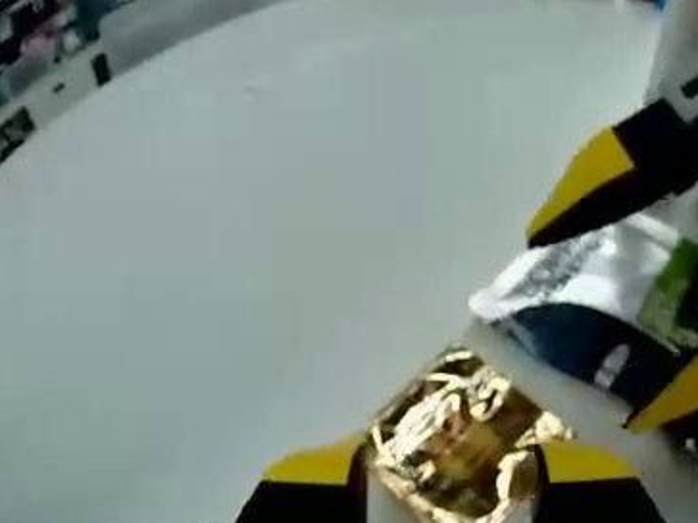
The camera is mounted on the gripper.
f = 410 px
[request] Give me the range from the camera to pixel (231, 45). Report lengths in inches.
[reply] 24.2 inches
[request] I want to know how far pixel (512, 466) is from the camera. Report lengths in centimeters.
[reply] 12.4 centimeters
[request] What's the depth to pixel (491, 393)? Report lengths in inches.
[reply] 5.7 inches
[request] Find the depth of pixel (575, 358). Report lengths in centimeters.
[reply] 14.1 centimeters
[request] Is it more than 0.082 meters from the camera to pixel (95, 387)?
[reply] yes
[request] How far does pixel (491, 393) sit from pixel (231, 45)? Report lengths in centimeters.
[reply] 68.6 centimeters
